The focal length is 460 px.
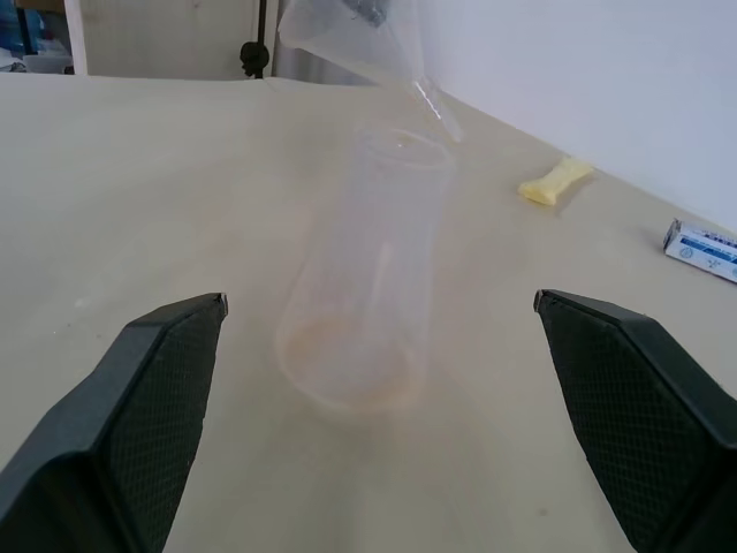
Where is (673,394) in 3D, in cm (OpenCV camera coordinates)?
(4.3, 1.6, 6.1)

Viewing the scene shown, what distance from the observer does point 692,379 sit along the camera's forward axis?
6.3cm

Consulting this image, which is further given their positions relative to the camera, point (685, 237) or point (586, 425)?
point (685, 237)

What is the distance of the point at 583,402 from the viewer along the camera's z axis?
0.269ft

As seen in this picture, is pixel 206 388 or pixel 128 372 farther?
pixel 206 388

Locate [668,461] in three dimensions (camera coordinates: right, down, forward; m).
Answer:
(0.042, 0.026, 0.062)

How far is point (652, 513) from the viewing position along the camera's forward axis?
6.4cm

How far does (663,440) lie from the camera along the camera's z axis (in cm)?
6.2

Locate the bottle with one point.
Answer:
(362, 277)

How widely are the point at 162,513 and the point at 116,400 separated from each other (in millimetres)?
21

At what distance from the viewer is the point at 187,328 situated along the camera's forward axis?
8.0cm

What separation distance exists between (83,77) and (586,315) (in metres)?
0.687

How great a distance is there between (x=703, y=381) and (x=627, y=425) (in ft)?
0.042

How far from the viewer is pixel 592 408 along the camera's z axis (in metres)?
0.079

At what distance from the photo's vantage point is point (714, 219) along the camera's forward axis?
2.151ft

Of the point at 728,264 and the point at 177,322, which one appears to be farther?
the point at 728,264

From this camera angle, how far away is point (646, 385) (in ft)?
0.216
